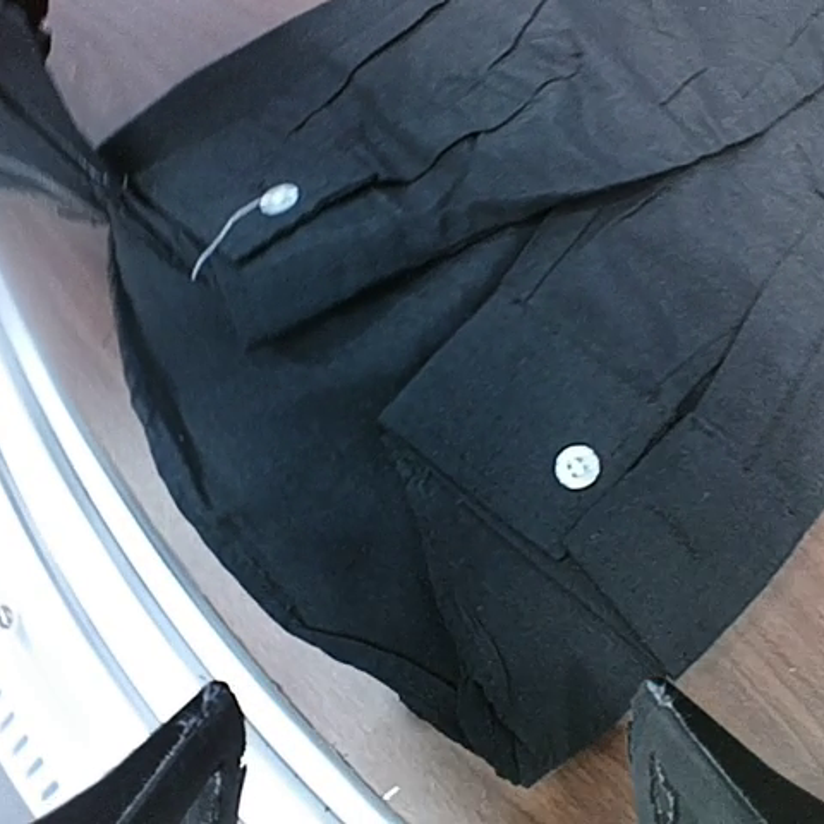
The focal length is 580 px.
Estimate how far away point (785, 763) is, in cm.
12.6
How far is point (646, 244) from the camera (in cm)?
16.5
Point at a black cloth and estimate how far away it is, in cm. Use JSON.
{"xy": [656, 236], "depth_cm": 16.5}
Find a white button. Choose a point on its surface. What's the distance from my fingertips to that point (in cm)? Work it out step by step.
Where the fingertips would meet: at (436, 720), depth: about 9.2 cm
White button: at (577, 464), depth: about 15.0 cm
Forward = object depth - fingertip depth = 15.0 - 9.2 = 5.8 cm
Right of the fingertips: about 3.8 cm
Down from the fingertips: about -4.0 cm
Distance = sqrt(forward^2 + right^2 + down^2) = sqrt(5.8^2 + 3.8^2 + (-4.0)^2) = 8.0 cm
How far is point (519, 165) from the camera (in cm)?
17.4
